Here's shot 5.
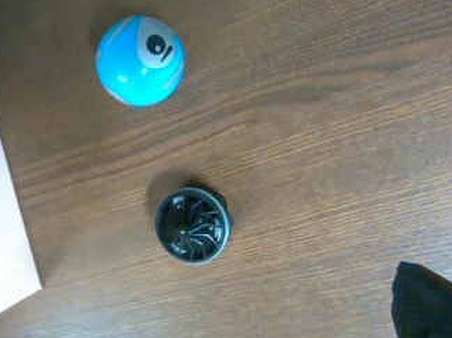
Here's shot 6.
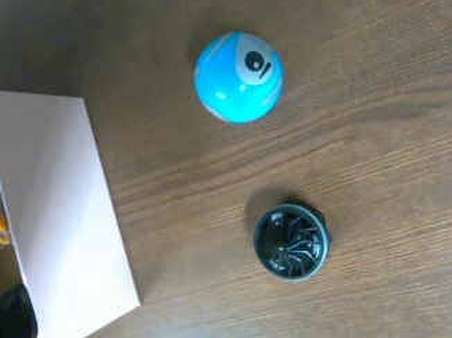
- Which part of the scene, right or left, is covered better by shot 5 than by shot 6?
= right
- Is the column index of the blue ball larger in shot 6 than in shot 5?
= yes
